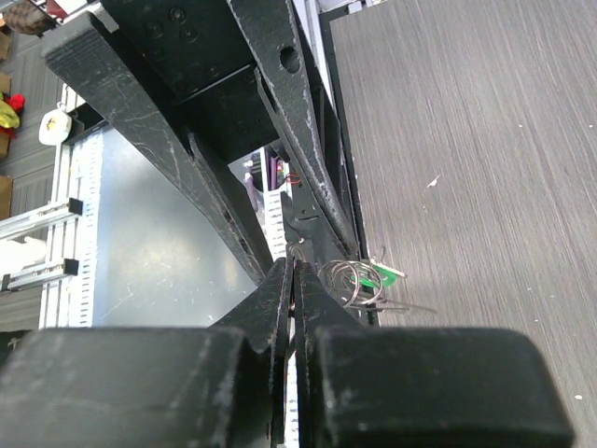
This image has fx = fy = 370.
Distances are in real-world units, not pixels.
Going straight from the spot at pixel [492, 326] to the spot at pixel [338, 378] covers 45 cm.
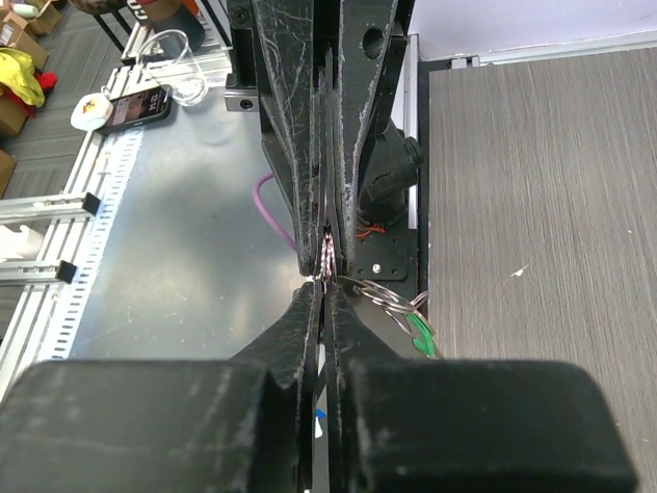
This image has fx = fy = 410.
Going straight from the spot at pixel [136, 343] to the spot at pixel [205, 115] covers 38 cm.
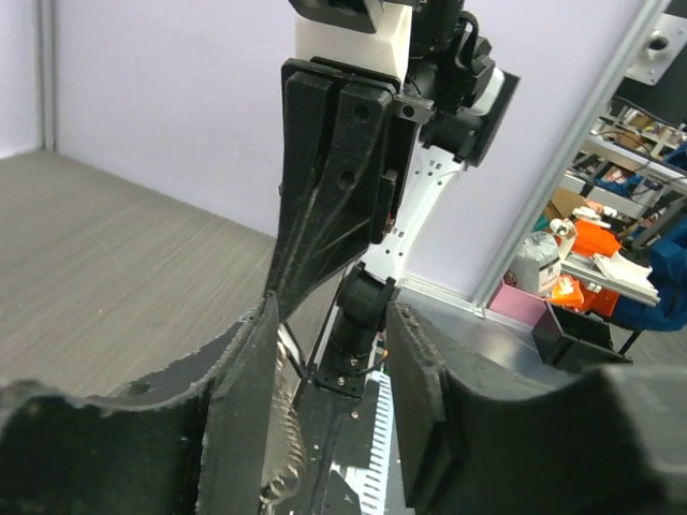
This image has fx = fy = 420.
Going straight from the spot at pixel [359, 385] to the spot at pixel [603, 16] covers 69 cm.
